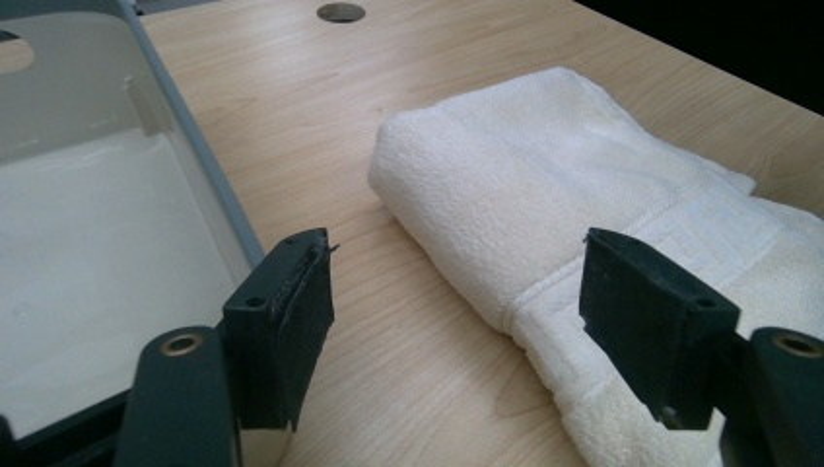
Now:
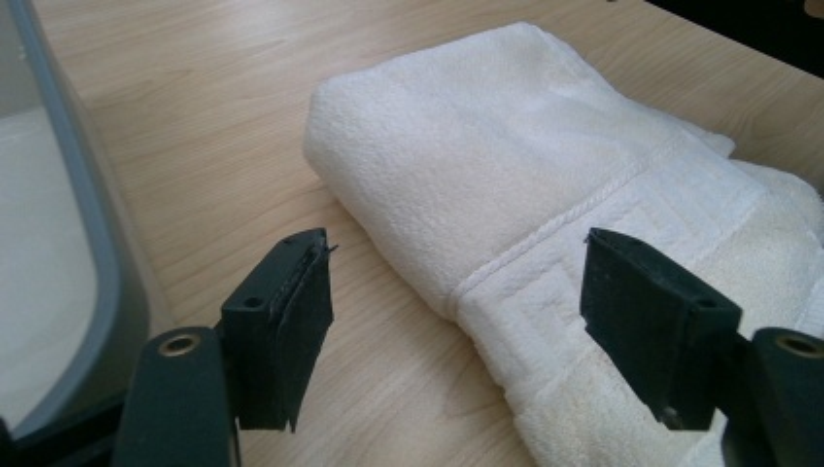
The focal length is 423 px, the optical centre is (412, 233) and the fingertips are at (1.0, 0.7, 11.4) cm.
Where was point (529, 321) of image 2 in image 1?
[578, 332]
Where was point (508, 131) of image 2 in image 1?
[553, 166]
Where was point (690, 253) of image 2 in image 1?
[717, 280]
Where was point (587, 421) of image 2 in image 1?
[630, 420]
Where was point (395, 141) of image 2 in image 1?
[457, 172]
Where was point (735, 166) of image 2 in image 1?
[756, 203]
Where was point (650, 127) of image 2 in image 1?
[678, 165]
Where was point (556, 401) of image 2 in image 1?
[603, 402]
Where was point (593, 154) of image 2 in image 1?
[629, 189]
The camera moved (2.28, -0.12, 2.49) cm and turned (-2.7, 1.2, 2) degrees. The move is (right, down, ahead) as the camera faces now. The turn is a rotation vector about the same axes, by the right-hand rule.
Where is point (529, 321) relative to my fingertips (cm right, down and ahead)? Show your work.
Match in image 1: (578, 332)
Lens distortion: small
With the camera's turn undone = (578, 332) rotated by (2.7, -1.2, -2) degrees = (569, 305)
Shift in x = 569 - 529 = 40 px
Pixels from centre = 569 - 412 = 157 px
Depth = (focal length · move right - pixels from centre · move ahead) / shift = (423 · 2.28 - 157 · 2.49) / 40 = (964.44 - 390.93) / 40 = 573.51 / 40 = 14.3 cm
Right of the camera = (x - centre x) · depth / focal length = (529 - 412) · 14.3 / 423 = 4.0 cm
Down from the camera = (y - centre y) · depth / focal length = (321 - 233) · 14.3 / 423 = 3.0 cm
From the fingertips = (right, down, depth) - fingertips = (4.0, 3.0, 14.3) - (1.0, 0.7, 11.4) = (3.0, 2.3, 2.9) cm
Between the fingers? no
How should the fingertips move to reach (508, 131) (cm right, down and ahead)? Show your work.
Match in image 1: (553, 166)
Lens distortion: small
With the camera's turn undone = (553, 166) rotated by (2.7, -1.2, -2) degrees = (542, 141)
Shift in x = 542 - 508 = 34 px
Pixels from centre = 542 - 412 = 130 px
Depth = (focal length · move right - pixels from centre · move ahead) / shift = (423 · 2.28 - 130 · 2.49) / 34 = (964.44 - 323.7) / 34 = 640.74 / 34 = 18.8 cm
Right of the camera = (x - centre x) · depth / focal length = (508 - 412) · 18.8 / 423 = 4.3 cm
Down from the camera = (y - centre y) · depth / focal length = (131 - 233) · 18.8 / 423 = -4.5 cm
From the fingertips = (right, down, depth) - fingertips = (4.3, -4.5, 18.8) - (1.0, 0.7, 11.4) = (3.3, -5.2, 7.4) cm
Between the fingers? no
